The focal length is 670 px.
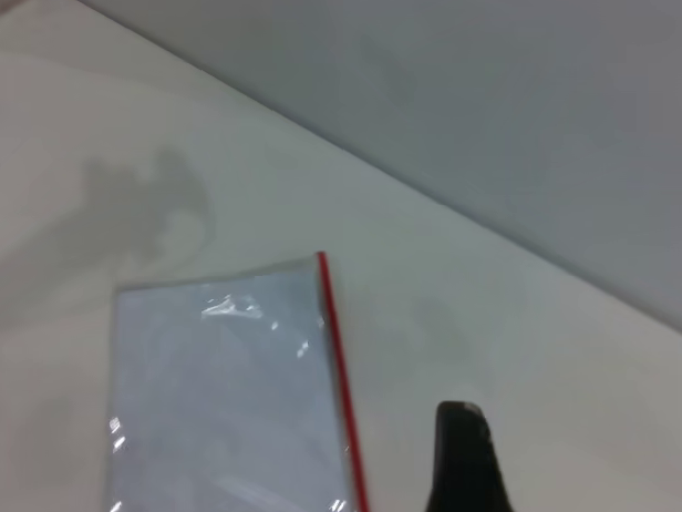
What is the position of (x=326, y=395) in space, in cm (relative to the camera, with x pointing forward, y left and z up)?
(67.0, 1.5, -13.9)

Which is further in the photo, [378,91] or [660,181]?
[378,91]

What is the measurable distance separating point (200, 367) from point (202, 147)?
29.9 cm

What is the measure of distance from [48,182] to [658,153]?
646 millimetres

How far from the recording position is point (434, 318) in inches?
28.73

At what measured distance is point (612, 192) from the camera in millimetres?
641

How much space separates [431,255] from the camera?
0.78 m

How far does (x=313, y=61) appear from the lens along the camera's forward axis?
29.43 inches

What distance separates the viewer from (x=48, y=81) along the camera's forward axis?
88.4 cm

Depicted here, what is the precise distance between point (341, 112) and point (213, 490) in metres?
0.43

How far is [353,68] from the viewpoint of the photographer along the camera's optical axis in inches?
28.18

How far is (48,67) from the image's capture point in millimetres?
898

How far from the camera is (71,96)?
87.2 centimetres

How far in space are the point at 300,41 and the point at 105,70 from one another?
1.046 feet

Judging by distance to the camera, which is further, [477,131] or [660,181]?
[477,131]

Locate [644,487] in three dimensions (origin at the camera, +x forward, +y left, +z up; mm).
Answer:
(645, -288, -220)

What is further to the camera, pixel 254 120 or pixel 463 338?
pixel 254 120

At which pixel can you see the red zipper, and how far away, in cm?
(341, 380), 68.0 cm
